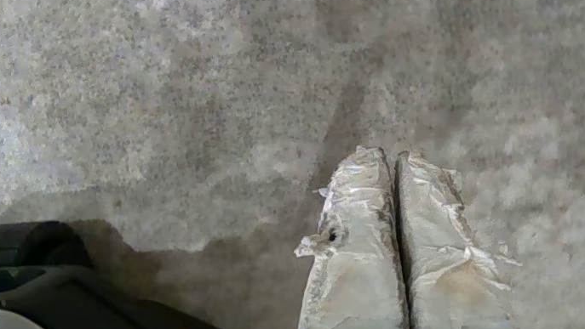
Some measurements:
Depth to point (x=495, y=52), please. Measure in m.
0.51
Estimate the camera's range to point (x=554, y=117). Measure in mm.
511
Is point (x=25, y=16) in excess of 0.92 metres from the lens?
No
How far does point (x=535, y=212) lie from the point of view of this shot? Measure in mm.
529
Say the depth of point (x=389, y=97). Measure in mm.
533
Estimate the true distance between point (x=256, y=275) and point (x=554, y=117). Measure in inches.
13
